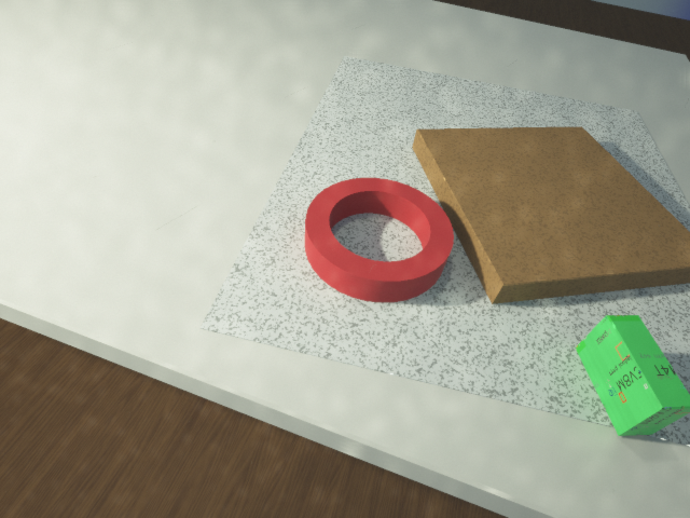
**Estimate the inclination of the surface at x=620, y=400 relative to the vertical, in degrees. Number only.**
0

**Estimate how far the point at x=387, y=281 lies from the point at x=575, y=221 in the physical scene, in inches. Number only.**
6.9

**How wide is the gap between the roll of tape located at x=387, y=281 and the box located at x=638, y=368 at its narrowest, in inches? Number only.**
4.0

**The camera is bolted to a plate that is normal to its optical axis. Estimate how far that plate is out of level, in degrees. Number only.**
42

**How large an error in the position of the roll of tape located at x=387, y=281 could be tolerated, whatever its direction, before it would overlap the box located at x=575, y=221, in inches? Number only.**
0.6

